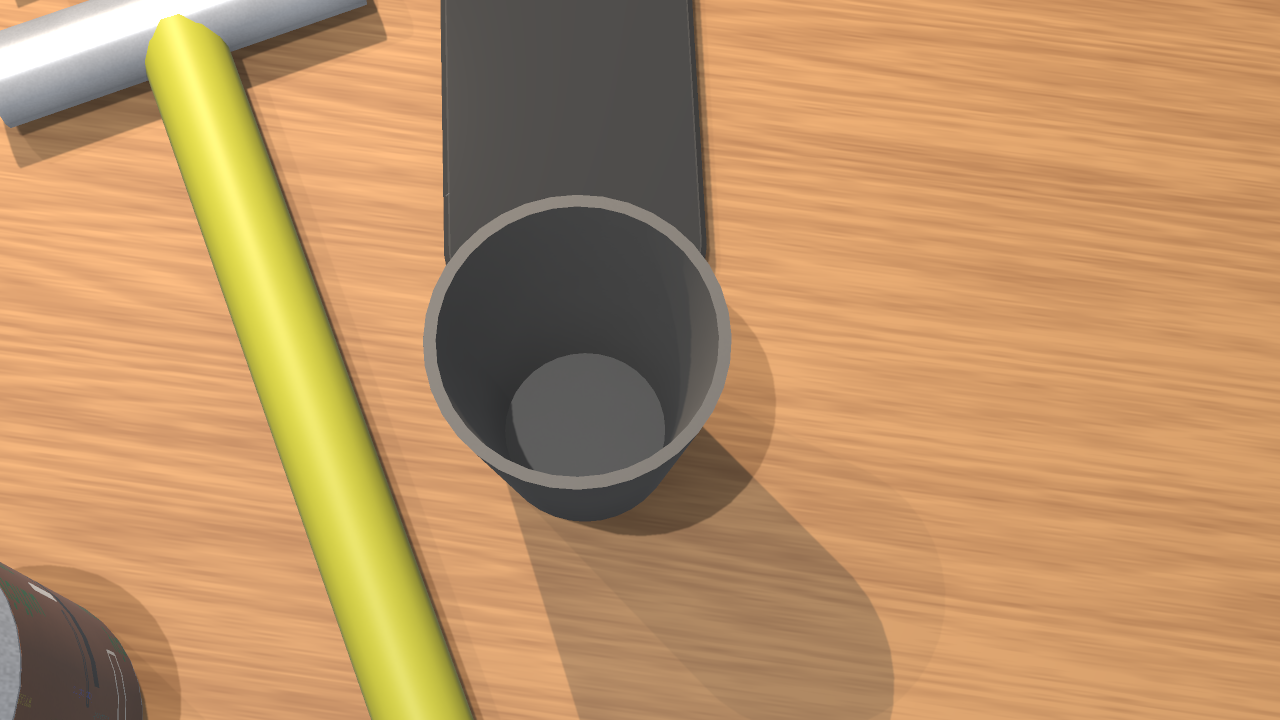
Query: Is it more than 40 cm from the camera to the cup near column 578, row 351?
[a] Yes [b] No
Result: [a]
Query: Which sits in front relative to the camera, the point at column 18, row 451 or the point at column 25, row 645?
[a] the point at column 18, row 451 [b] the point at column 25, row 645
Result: [b]
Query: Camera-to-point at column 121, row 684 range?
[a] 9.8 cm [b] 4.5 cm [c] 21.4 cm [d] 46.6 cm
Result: [d]
